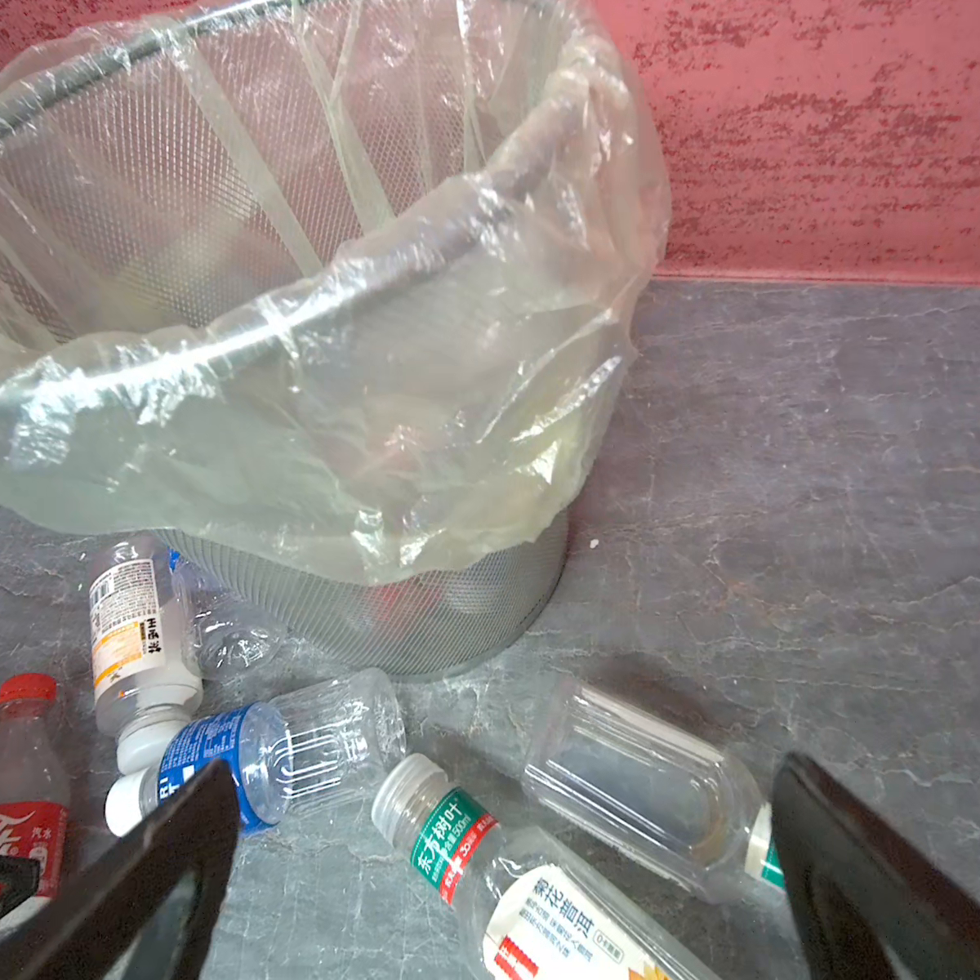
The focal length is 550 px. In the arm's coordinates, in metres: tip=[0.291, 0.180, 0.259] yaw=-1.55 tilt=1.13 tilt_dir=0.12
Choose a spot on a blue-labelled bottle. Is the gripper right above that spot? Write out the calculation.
Blue-labelled bottle: pixel (308, 746)
Where the gripper would land: (580, 873)
Error right in the picture ~ -0.138 m
Error up in the picture ~ 0.055 m
Picture right, in the arm's axes = (cos(yaw), sin(yaw)) = (cos(-1.55), sin(-1.55)) = (0.021, -1.000)
Picture up, in the arm's axes = (-sin(yaw), cos(yaw)) = (1.000, 0.021)
Move = error right * picture right + error up * picture up = -0.138 * (0.021, -1.000) + 0.055 * (1.000, 0.021) = (0.052, 0.139) m
Target = tip + move = (0.291, 0.180) + (0.052, 0.139) = (0.343, 0.319) m
Distance to move = sqrt(0.052**2 + 0.139**2) = 0.148 m
Lined up (within 0.02 m)? 0.148 >= 0.02, so no
